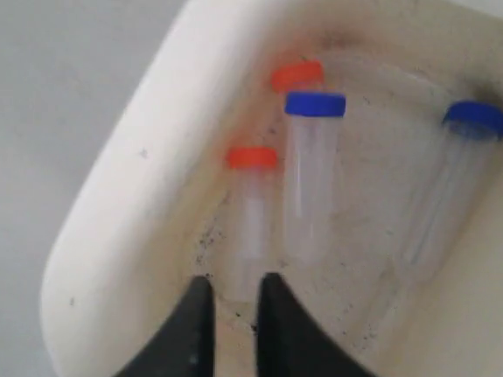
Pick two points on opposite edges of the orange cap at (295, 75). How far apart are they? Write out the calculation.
True size ≈ 3.8 cm
Endpoints: (270, 82), (322, 68)
Size in pixels = sqrt((322 - 270)^2 + (82 - 68)^2) = 54 px
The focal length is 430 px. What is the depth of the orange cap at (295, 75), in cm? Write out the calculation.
Depth = focal length * true size / size in pixels = 430 * 3.8 / 54 = 30.3 cm
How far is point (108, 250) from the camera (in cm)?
23.8
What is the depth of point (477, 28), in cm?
21.9
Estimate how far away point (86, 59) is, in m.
0.383
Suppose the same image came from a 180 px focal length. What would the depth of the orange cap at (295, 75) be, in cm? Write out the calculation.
Depth = focal length * true size / size in pixels = 180 * 3.8 / 54 = 12.7 cm
